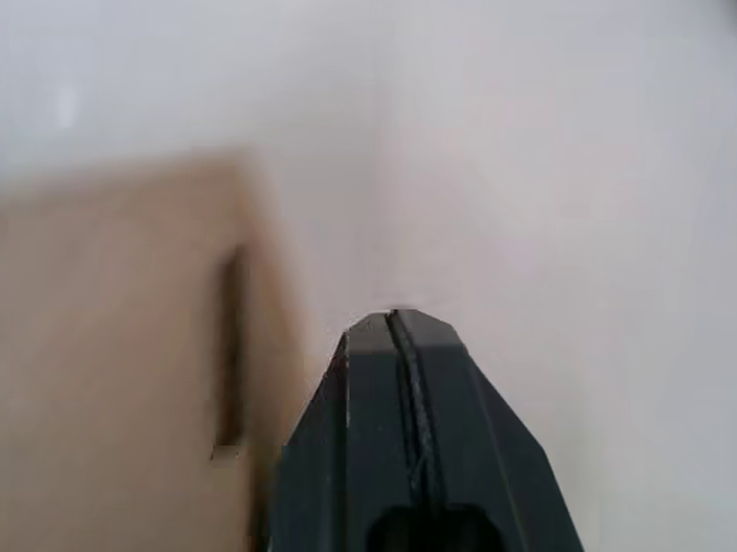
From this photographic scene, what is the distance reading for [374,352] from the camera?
0.075 metres

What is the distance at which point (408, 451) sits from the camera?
6.2cm

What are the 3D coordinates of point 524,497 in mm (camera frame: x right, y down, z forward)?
(17, 24, 60)

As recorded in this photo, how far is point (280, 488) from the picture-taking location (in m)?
0.060

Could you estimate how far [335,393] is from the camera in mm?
71

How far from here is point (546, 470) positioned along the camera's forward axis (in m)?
0.063

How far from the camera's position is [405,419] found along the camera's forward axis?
6.6 centimetres

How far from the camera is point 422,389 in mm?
68

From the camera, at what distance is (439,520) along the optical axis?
0.189ft

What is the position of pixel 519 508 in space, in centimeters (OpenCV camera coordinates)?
(1.6, 2.4, 5.8)

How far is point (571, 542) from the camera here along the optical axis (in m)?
0.057
